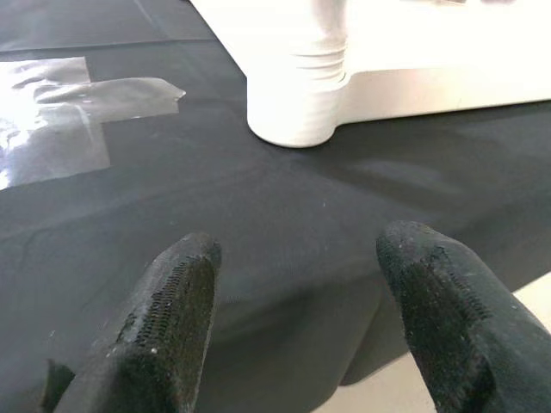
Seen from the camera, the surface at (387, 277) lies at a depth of 3.8 inches.
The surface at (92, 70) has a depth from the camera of 10.3 inches.
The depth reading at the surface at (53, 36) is 11.8 inches.
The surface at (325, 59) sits 7.1 inches from the camera.
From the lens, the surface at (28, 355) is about 4.2 inches away.
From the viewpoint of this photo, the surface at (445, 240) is 3.2 inches away.
